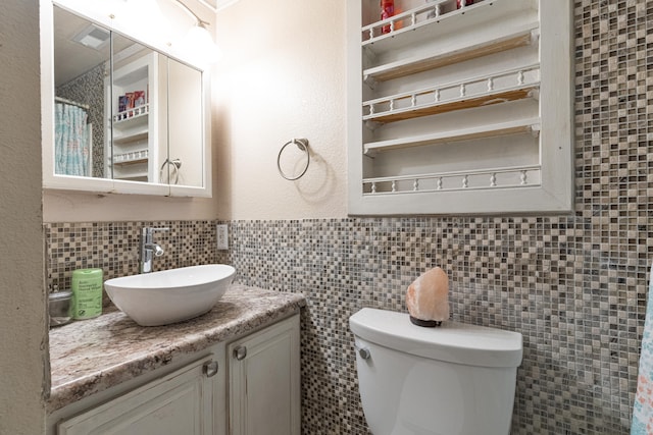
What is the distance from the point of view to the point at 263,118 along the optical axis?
144cm

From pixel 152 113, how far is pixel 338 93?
844mm

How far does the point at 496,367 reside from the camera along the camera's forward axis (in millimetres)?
751

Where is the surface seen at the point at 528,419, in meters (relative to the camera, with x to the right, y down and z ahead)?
(0.62, 0.62, 0.87)

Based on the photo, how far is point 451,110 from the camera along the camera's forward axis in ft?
3.42

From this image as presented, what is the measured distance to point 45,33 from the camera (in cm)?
97

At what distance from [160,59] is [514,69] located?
1.45m

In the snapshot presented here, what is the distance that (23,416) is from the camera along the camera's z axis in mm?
280

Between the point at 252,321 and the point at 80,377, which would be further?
the point at 252,321

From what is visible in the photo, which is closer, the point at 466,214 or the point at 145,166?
the point at 466,214

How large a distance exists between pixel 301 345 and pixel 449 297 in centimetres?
68

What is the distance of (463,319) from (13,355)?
1.06m

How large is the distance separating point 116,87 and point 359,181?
3.52 ft

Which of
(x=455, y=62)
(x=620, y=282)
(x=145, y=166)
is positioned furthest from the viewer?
(x=145, y=166)

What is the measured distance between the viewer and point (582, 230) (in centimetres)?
82

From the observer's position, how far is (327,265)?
4.02 feet

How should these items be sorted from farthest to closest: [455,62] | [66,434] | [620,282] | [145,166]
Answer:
[145,166] → [455,62] → [620,282] → [66,434]

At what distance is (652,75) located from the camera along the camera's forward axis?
2.46 ft

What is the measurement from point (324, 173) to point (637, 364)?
3.76 ft

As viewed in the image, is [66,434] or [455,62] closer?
[66,434]

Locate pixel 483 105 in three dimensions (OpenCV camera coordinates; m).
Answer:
(0.55, -0.39, 0.99)

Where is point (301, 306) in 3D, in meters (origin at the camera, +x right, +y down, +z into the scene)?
(-0.11, 0.40, 1.26)

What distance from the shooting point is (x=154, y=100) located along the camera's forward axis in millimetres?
1285
